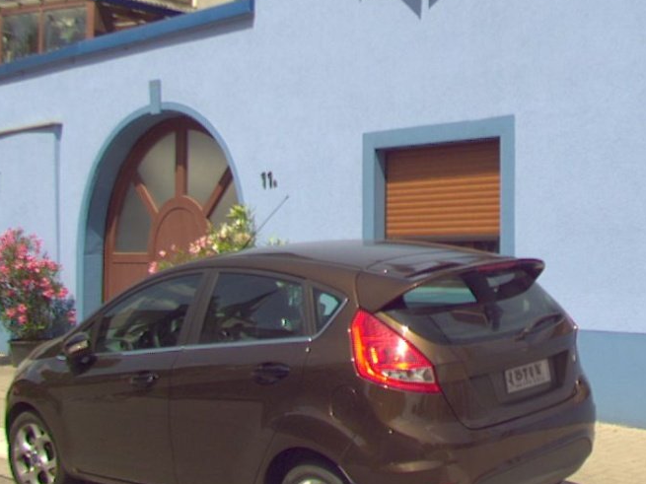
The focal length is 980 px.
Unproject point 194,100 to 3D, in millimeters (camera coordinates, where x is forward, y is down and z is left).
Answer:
(11288, -1543, 1380)

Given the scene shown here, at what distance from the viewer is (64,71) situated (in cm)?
1348

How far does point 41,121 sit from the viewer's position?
547 inches

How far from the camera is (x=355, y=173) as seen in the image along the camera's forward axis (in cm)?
933

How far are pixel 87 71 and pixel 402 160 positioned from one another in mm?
5581

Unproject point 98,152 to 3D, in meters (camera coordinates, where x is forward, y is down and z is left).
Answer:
(12.85, -1.10, 2.76)

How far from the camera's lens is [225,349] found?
4864mm

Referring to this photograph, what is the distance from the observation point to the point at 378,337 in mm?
4169

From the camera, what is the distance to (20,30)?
591 inches

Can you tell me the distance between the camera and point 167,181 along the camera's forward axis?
14.1m

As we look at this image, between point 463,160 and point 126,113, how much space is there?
5.29m

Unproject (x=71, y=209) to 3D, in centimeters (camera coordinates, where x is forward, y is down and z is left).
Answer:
(1330, -41, 319)

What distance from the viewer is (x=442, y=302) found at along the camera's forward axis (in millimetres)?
4248

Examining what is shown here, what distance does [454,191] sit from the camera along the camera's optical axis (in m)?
8.68

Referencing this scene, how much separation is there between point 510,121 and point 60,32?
8126 mm
